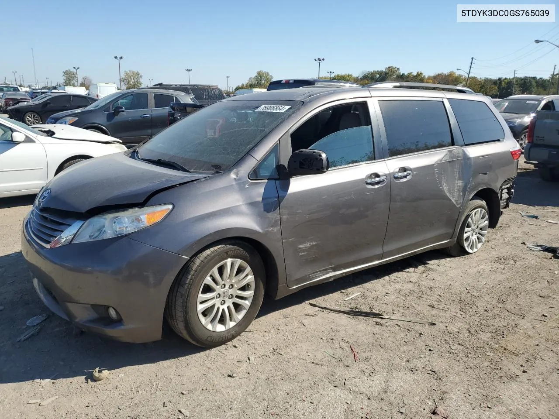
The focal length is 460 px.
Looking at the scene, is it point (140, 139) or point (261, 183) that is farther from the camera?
point (140, 139)

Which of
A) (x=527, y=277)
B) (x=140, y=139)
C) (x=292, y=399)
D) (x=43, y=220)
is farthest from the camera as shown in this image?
(x=140, y=139)

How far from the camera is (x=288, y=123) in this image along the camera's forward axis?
3570 millimetres

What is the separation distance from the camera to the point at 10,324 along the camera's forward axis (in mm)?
3490

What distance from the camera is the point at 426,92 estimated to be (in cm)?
472

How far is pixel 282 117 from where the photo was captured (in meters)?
3.64

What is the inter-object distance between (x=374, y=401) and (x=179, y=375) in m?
1.24

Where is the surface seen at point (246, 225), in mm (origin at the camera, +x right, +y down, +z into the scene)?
(-232, 111, 3168)

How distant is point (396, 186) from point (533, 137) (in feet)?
23.1

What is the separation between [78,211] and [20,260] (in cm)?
216

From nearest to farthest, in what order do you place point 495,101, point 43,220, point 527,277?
point 43,220, point 527,277, point 495,101

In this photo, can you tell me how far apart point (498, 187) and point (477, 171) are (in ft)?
1.87

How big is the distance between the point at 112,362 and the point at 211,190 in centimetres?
134

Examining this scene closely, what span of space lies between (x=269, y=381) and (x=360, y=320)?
1109mm

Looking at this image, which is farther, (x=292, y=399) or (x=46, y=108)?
(x=46, y=108)

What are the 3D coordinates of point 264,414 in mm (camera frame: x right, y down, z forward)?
(-87, 1178, 2619)

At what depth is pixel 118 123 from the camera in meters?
11.4

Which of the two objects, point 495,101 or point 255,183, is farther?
point 495,101

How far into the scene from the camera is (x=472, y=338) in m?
3.49

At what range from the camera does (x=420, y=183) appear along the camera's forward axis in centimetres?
427

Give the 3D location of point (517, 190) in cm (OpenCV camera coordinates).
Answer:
(486, -39, 930)

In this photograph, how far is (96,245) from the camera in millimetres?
2854

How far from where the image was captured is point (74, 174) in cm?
368
